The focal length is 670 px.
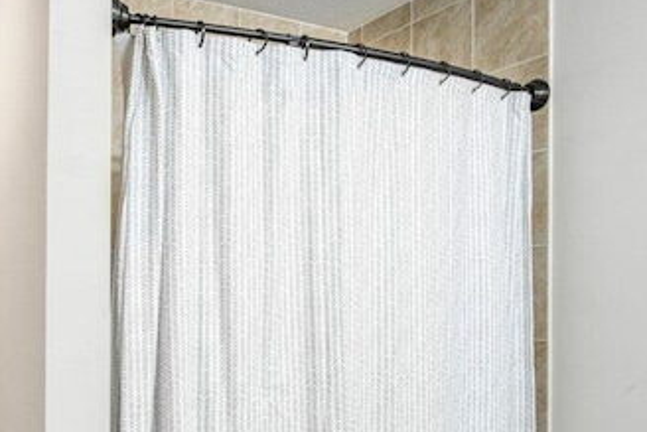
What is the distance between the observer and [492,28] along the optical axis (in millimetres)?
2529

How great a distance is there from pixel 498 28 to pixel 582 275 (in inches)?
35.2

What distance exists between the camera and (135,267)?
1.47m

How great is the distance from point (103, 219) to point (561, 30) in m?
1.60

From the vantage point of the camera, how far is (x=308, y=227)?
173cm

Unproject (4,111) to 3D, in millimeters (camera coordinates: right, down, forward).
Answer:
(-886, -295, 1798)

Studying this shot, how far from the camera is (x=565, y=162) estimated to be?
89.4 inches

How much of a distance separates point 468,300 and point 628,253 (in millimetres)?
454

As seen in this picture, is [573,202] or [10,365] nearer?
[10,365]

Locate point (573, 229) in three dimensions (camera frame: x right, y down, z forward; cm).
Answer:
(74, 5, 222)

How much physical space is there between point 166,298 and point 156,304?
28 millimetres

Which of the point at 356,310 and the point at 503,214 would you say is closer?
the point at 356,310

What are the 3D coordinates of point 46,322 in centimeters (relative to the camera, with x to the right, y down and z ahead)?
(-57, 22, 132)

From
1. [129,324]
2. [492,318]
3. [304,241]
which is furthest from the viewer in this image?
[492,318]

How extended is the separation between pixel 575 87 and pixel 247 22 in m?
1.30

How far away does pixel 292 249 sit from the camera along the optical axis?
1.70 m

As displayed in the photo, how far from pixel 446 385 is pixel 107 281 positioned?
40.3 inches

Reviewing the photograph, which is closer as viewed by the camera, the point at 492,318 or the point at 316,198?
the point at 316,198

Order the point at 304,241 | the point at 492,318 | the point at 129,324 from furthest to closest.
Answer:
the point at 492,318 > the point at 304,241 > the point at 129,324

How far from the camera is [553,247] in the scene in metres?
2.28

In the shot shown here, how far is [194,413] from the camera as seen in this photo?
1500 mm

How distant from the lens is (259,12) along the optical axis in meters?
2.91

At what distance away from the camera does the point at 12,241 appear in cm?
166
